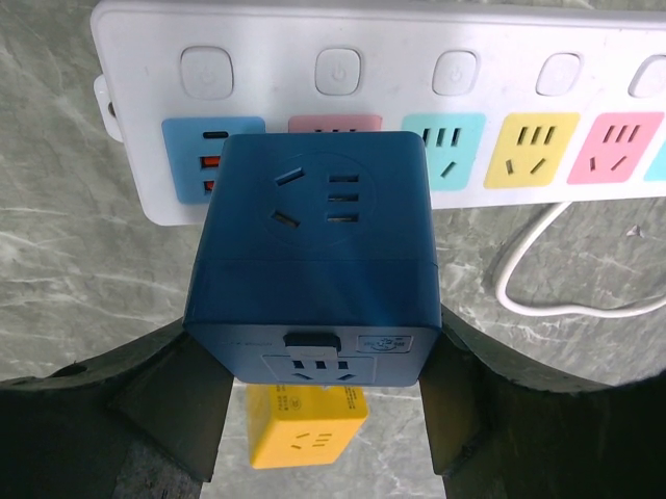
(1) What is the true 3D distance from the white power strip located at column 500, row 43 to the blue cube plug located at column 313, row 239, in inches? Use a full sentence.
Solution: The distance of the white power strip located at column 500, row 43 from the blue cube plug located at column 313, row 239 is about 3.9 in.
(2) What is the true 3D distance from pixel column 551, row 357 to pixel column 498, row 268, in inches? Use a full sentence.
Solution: The distance of pixel column 551, row 357 from pixel column 498, row 268 is about 6.2 in.
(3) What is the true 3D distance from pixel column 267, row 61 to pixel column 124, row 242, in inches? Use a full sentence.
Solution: The distance of pixel column 267, row 61 from pixel column 124, row 242 is about 4.7 in.
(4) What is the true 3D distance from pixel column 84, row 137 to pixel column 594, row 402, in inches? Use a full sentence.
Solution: The distance of pixel column 84, row 137 from pixel column 594, row 402 is about 7.3 in.
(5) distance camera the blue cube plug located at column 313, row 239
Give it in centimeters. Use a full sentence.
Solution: The camera is separated from the blue cube plug located at column 313, row 239 by 9.8 cm.
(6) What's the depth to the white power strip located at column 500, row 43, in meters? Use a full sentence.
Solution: Measured from the camera, the white power strip located at column 500, row 43 is 0.139 m away.
